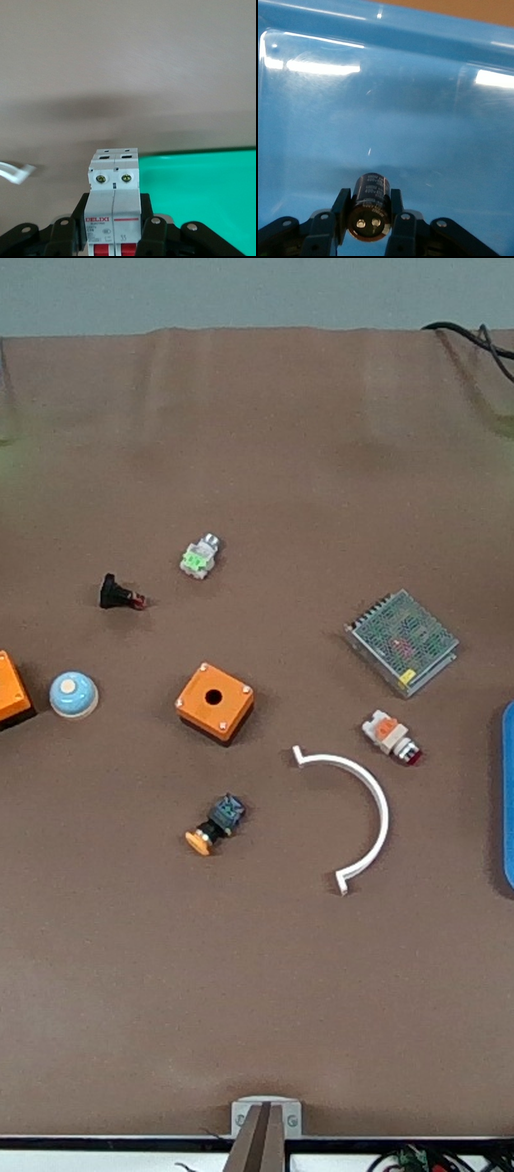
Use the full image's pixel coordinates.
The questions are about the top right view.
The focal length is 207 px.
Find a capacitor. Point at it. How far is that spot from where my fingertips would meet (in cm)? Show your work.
Where the fingertips would meet: at (370, 208), depth ≈ 16.4 cm
Capacitor: at (369, 206), depth ≈ 12.6 cm
Forward = object depth − fingertip depth = 12.6 − 16.4 = -3.8 cm
Right of the fingertips ≈ 0.2 cm
Down from the fingertips ≈ -1.6 cm
Total distance = √(forward² + right² + down²) = √((-3.8)² + 0.2² + (-1.6)²) = 4.1 cm
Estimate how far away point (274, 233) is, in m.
0.10
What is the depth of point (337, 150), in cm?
19.5
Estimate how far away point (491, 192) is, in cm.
20.4
